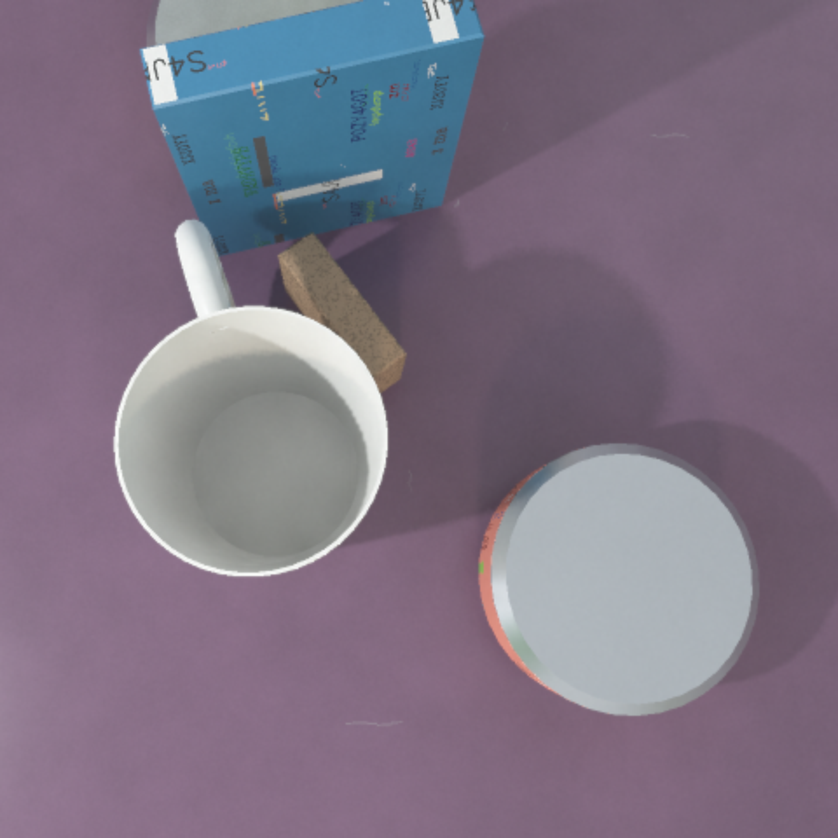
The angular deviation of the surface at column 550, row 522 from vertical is 90 deg.
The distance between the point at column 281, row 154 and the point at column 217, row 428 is 102mm.
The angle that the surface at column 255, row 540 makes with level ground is 0 deg.
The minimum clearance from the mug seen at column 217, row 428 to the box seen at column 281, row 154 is 7mm.
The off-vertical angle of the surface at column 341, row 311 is 90 deg.
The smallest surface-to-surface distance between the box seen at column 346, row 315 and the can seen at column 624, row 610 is 56mm.
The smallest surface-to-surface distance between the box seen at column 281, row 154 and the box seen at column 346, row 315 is 13mm.
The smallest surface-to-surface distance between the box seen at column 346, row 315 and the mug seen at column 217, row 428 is 8mm.
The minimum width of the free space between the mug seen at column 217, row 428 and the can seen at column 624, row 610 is 43mm.
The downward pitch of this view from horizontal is 79 deg.
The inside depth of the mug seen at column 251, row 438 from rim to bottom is 82mm.
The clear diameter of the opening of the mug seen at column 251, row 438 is 70mm.
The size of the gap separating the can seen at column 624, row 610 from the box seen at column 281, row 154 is 104mm.
